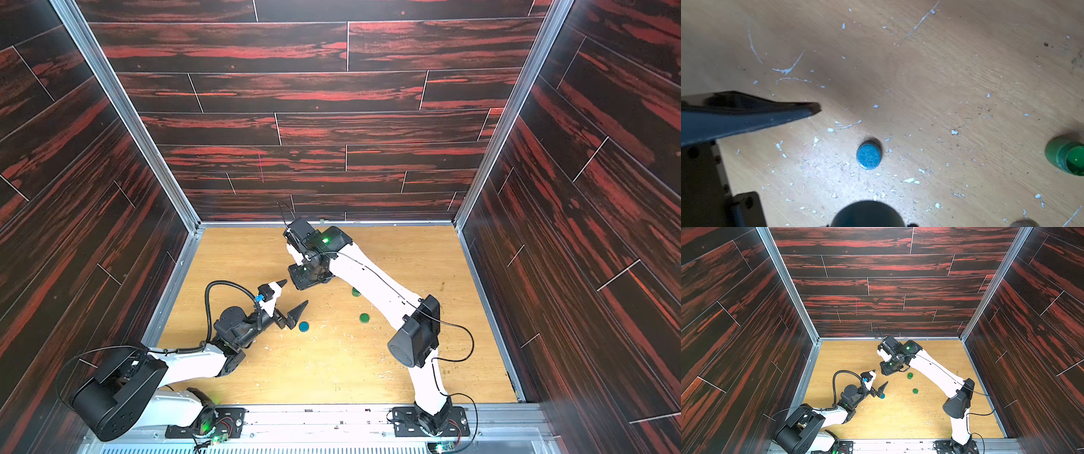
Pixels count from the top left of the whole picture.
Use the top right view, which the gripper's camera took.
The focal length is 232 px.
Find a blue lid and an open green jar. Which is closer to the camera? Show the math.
Blue lid: pixel (868, 155), depth ≈ 30.0 cm
Open green jar: pixel (1071, 157), depth ≈ 24.3 cm
Depths: 24.3 < 30.0
Answer: open green jar
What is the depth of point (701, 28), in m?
0.346
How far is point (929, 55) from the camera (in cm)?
28.9
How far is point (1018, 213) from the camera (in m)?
0.282
